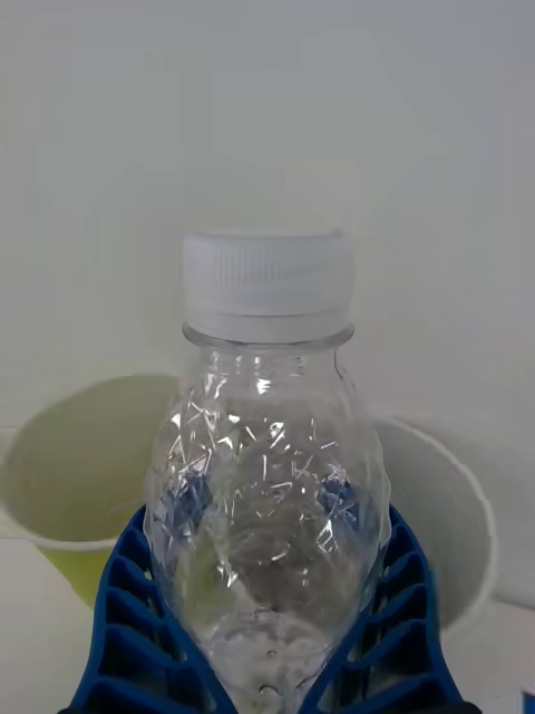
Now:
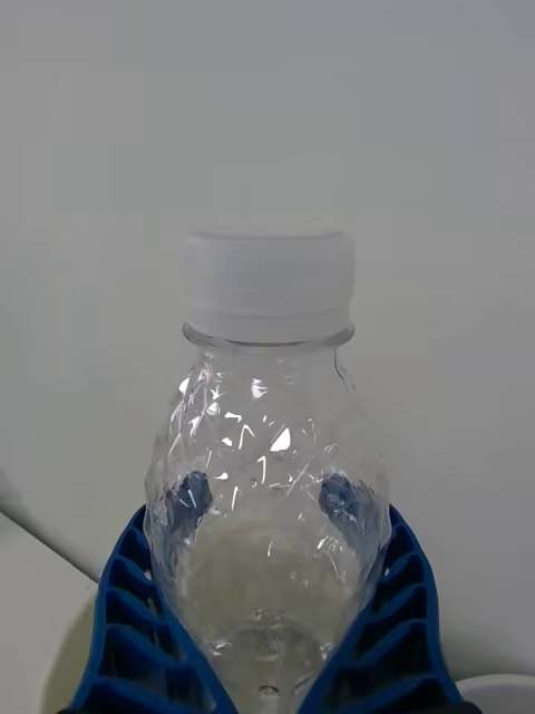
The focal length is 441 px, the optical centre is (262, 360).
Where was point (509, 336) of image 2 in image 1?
[254, 170]
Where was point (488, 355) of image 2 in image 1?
[245, 186]
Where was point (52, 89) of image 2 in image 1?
out of view
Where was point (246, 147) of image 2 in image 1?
[48, 37]
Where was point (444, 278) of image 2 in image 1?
[207, 133]
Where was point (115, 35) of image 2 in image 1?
out of view
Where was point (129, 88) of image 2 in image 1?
out of view
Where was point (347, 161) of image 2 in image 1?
[124, 47]
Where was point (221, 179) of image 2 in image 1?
[34, 67]
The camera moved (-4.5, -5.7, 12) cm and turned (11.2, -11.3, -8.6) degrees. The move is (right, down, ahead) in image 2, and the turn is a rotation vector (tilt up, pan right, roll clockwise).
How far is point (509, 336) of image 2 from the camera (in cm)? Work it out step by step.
Same point in image 1: (254, 170)
Lens distortion: small
Without the rotation = (254, 170) rotated by (-11.2, 11.3, 8.6) degrees = (361, 270)
Parallax in x = 361 - 509 = -148 px
Pixels from centre = 361 - 262 = 99 px
Depth = (focal length * move right - pixels from centre * move ahead) / parallax = (441 * (-4.5) - 99 * 12) / (-148) = (-1984.5 - 1188) / (-148) = -3172.5 / (-148) = 21.4 cm
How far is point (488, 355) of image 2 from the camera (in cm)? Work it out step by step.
Same point in image 1: (245, 186)
Lens distortion: small
Without the rotation = (245, 186) rotated by (-11.2, 11.3, 8.6) degrees = (350, 283)
Parallax in x = 350 - 488 = -138 px
Pixels from centre = 350 - 262 = 88 px
Depth = (focal length * move right - pixels from centre * move ahead) / parallax = (441 * (-4.5) - 88 * 12) / (-138) = (-1984.5 - 1056) / (-138) = -3040.5 / (-138) = 22.0 cm
